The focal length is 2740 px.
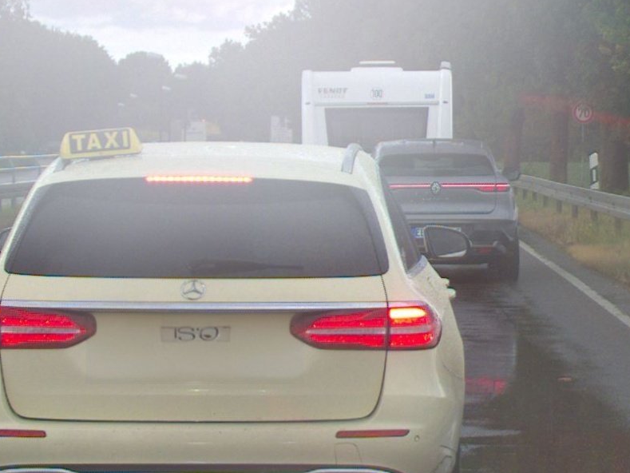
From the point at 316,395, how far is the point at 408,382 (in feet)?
0.99

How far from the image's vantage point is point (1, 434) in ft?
29.2

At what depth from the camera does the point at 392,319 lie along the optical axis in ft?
29.1

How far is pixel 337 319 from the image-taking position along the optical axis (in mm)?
8949

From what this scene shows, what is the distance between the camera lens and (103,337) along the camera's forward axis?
892cm

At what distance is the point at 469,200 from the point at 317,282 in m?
19.2

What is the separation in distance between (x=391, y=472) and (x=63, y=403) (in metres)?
1.09

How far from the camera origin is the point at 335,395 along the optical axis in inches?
350

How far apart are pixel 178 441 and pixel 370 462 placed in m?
0.63

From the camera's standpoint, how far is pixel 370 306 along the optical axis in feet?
29.3

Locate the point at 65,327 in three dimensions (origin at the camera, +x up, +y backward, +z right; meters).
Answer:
(-0.29, -8.97, -0.81)

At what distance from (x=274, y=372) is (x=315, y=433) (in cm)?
24

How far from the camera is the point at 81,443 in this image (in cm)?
887

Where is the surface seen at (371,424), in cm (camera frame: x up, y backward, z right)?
(-61, -891, 19)

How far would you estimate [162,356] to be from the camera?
8.88 m

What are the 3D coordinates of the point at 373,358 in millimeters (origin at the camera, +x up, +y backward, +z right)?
(-392, -8895, 190)

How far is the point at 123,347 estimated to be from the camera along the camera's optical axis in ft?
29.3

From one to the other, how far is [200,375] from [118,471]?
409 mm
